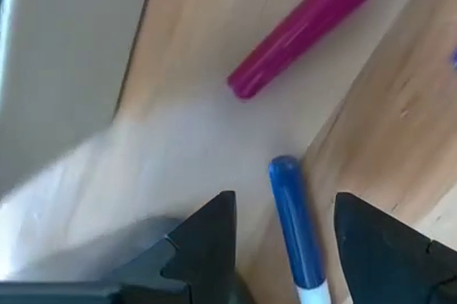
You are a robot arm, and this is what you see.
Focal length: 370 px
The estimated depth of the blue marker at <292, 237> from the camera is five inches.
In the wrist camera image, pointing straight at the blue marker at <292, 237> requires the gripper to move down.
